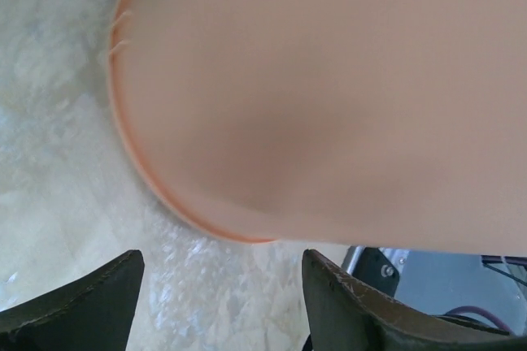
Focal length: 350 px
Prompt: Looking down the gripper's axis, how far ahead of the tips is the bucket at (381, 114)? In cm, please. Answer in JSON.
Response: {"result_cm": 2.5}

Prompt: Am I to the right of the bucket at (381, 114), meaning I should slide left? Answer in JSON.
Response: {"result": false}

